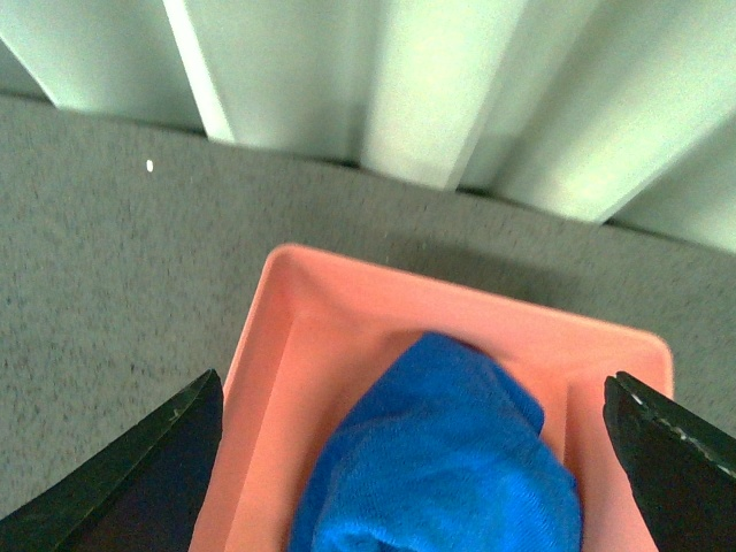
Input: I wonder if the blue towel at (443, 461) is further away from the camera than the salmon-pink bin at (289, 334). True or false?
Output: False
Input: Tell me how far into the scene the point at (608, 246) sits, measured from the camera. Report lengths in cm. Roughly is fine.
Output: 41 cm
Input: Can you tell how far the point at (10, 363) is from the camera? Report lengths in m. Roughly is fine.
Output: 0.32 m
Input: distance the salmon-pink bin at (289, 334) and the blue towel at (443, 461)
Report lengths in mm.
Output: 153 mm
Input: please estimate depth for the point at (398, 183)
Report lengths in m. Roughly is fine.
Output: 0.41 m
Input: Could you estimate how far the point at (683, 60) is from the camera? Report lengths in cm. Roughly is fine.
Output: 26 cm
